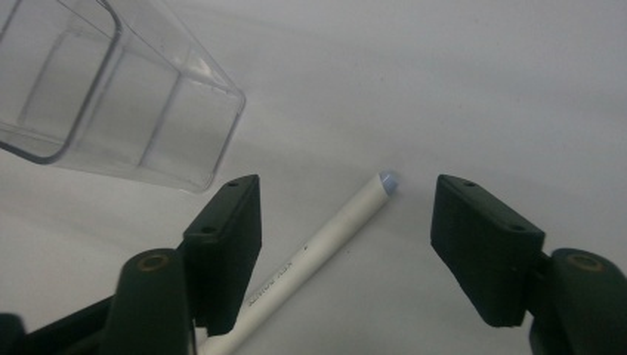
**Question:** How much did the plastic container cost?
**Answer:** I can't tell the container's price from a photo.

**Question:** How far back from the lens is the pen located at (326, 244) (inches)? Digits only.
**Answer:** 5.8

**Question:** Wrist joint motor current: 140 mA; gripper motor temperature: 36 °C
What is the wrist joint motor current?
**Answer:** The wrist joint motor current is 140 mA.

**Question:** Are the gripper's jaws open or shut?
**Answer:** Open

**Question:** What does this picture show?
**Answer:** Two dark gripper jaws are on either side of a white, pen-like stick with a bluish tip on a pale surface, with a clear plastic container nearby.

